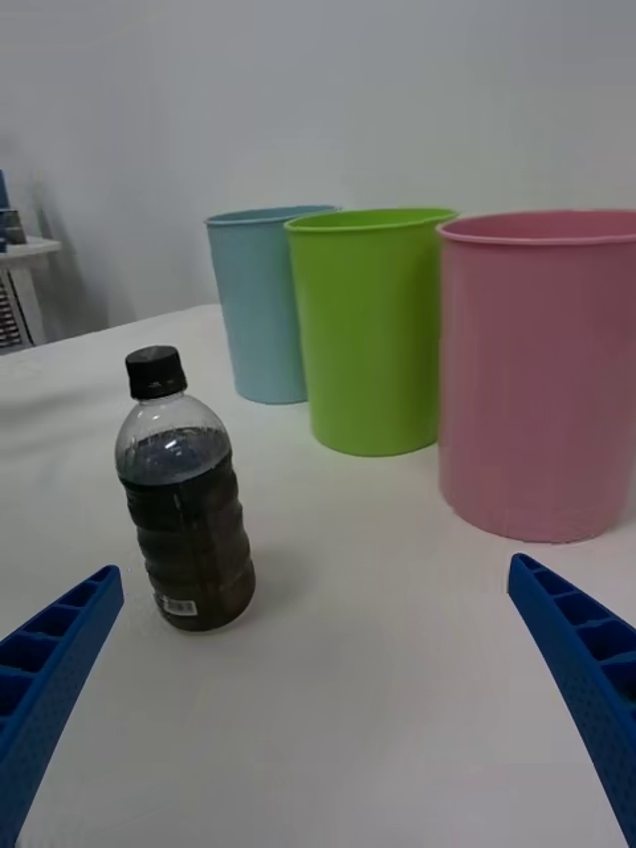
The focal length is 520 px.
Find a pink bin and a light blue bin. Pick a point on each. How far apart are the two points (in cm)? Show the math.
Pink bin: pixel (539, 375), depth: about 33.4 cm
Light blue bin: pixel (264, 302), depth: about 59.6 cm
Gap across the image: about 22.9 cm
Depth gap = 59.6 - 33.4 = 26.2 cm
Total distance = sqrt(gap across the image^2 + depth gap^2) = sqrt(22.9^2 + 26.2^2) = 34.8 cm
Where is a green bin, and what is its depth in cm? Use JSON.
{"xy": [374, 329], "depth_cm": 46.4}
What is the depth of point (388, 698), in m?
0.289
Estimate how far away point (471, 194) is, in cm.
62.1
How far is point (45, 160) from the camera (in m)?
1.761
